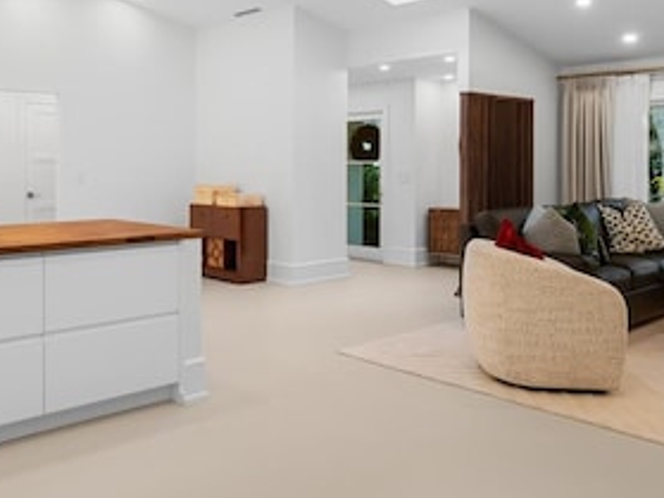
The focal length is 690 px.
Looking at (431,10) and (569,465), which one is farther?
(431,10)

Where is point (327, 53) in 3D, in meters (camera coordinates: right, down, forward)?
(-0.08, -2.16, 7.49)

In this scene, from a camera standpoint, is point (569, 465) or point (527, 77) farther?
point (527, 77)

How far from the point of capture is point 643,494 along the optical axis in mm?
2961

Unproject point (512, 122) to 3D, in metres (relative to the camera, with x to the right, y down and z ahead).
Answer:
(1.83, -1.34, 7.42)

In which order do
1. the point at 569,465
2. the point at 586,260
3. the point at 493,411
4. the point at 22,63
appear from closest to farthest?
1. the point at 569,465
2. the point at 493,411
3. the point at 586,260
4. the point at 22,63

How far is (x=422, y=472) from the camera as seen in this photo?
9.83 feet

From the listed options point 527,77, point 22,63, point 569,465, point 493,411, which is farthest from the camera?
point 527,77

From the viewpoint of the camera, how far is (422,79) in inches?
350

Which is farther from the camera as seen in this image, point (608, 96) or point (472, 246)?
point (608, 96)

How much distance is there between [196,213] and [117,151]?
3.74ft

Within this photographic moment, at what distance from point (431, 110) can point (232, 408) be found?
6.27 meters

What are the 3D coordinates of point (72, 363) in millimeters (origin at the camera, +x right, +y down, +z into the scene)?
(-1221, 529, 3160)

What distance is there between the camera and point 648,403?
402 cm

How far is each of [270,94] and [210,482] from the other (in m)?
5.19

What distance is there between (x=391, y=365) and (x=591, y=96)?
5042mm

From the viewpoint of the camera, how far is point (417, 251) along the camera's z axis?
9.05m

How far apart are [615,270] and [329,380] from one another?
2.53 m

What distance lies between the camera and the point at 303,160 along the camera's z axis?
7.29 m

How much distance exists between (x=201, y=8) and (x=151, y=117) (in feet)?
4.51

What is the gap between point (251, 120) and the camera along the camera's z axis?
24.7 ft

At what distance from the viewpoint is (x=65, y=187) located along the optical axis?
7.11 metres

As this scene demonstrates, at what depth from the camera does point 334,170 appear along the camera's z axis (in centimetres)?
769
